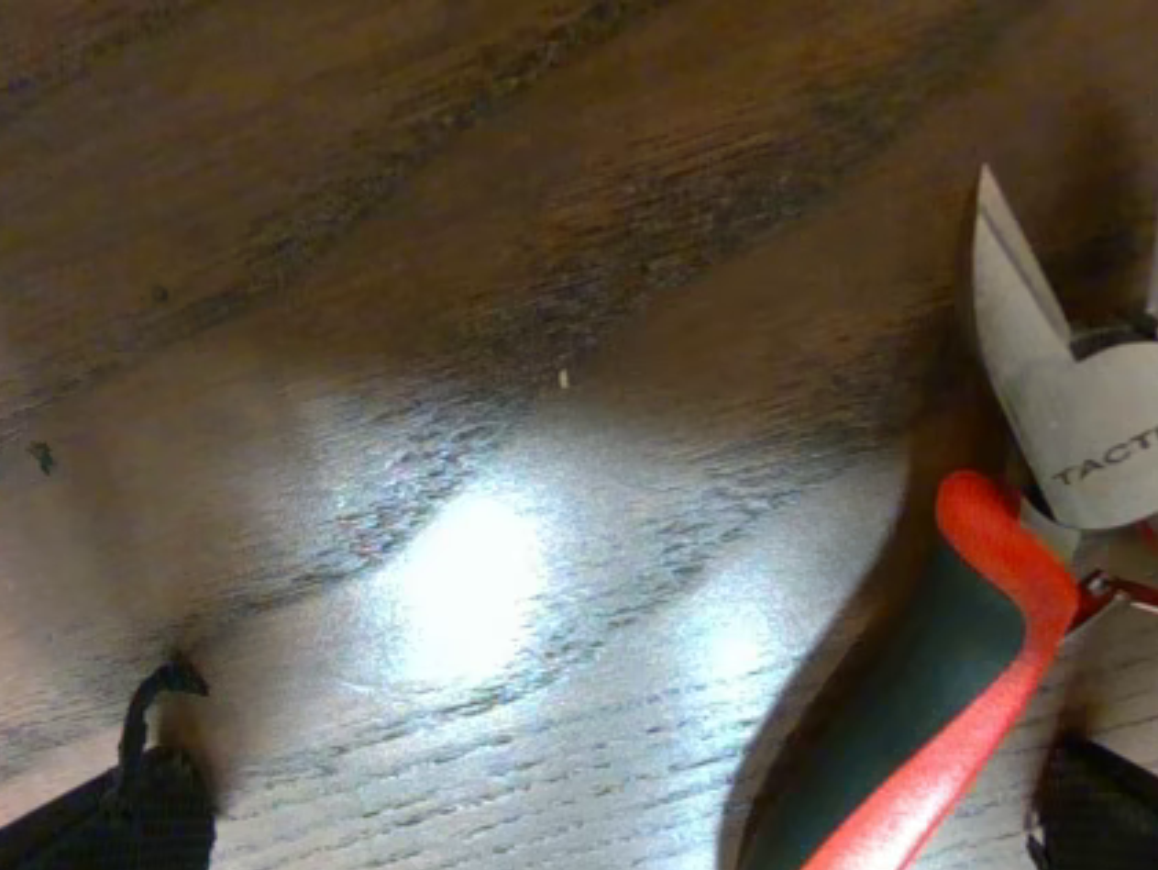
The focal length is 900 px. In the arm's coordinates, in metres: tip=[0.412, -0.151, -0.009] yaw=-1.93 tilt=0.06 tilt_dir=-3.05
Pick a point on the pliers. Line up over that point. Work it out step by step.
Pliers: at (1148, 466)
Going straight down, the gripper lands at: (614, 802)
Error right in the image ≈ 0.039 m
Error up in the image ≈ 0.046 m
Image right, in the arm's axes = (cos(yaw), sin(yaw)) = (cos(-1.93), sin(-1.93)) = (-0.352, -0.936)
Image up, in the arm's axes = (-sin(yaw), cos(yaw)) = (0.936, -0.352)
Move = error right × image right + error up × image up = 0.039 × (-0.352, -0.936) + 0.046 × (0.936, -0.352) = (0.029, -0.053) m
Goal = tip + move = (0.412, -0.151) + (0.029, -0.053) = (0.441, -0.204) m
Distance to move = √(0.029² + (-0.053)²) = 0.060 m
Already lined up (within 0.02 m)? 0.060 ≥ 0.02, so no
